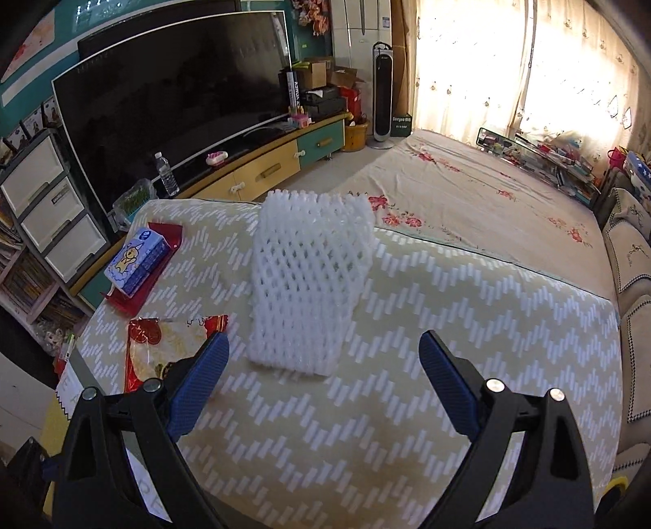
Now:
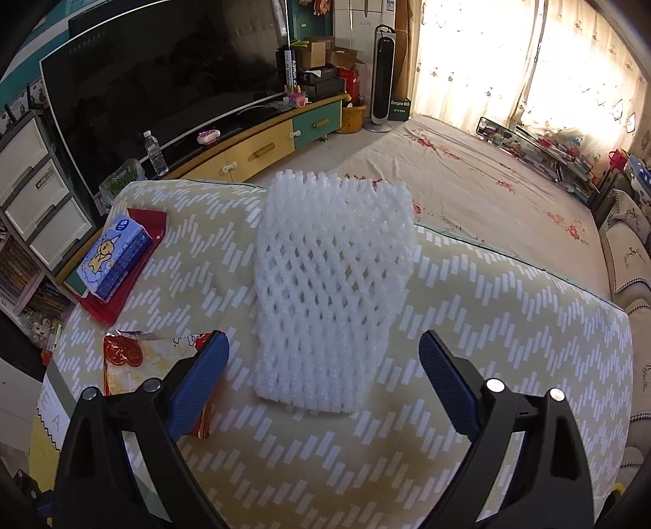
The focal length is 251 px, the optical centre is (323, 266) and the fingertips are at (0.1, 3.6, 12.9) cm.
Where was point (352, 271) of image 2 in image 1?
[325, 265]
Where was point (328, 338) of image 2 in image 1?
[305, 316]
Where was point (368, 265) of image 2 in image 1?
[337, 260]
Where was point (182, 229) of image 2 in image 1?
[196, 238]
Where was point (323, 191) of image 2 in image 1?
[304, 205]
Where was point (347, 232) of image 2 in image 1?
[323, 236]
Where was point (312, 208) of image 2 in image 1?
[295, 218]
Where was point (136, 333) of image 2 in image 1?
[156, 319]
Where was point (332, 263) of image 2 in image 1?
[310, 259]
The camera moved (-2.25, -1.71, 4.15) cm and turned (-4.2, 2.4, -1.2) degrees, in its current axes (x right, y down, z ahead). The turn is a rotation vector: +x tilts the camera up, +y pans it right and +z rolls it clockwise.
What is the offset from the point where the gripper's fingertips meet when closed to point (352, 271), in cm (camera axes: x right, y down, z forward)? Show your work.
In image 1: (325, 265)
Lens distortion: small
With the camera's turn undone = (325, 265) rotated by (4.2, -2.4, 1.2) degrees = (315, 246)
Disparity in x = 315 − 352 = -37 px
Pixels from centre = 315 − 323 = -8 px
Depth = (focal length × move right − pixels from centre × move ahead) / disparity = (251 × (-2.25) − (-8) × 4.15) / (-37) = (-564.75 − (-33.2)) / (-37) = -531.55 / (-37) = 14.4 cm
Right of the camera = (x − centre x) × depth / focal length = (352 − 323) × 14.4 / 251 = 1.7 cm
Down from the camera = (y − centre y) × depth / focal length = (271 − 266) × 14.4 / 251 = 0.3 cm
Offset = (right, down, depth) − fingertips = (1.7, 0.3, 14.4) − (0.1, 3.6, 12.9) = (1.6, -3.3, 1.5) cm
Between the fingers? no
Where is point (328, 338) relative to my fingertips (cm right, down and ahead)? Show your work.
In image 1: (305, 316)
Lens distortion: small
With the camera's turn undone = (305, 316) rotated by (4.2, -2.4, 1.2) degrees = (294, 297)
Disparity in y = 297 − 338 = -41 px
Pixels from centre = 297 − 266 = 31 px
Depth = (focal length × move down − pixels from centre × move ahead) / disparity = (251 × (-1.71) − 31 × 4.15) / (-41) = (-429.21 − 128.65) / (-41) = -557.86 / (-41) = 13.6 cm
Right of the camera = (x − centre x) × depth / focal length = (328 − 323) × 13.6 / 251 = 0.3 cm
Down from the camera = (y − centre y) × depth / focal length = (338 − 266) × 13.6 / 251 = 3.9 cm
Offset = (right, down, depth) − fingertips = (0.3, 3.9, 13.6) − (0.1, 3.6, 12.9) = (0.2, 0.3, 0.7) cm
Between the fingers? maybe
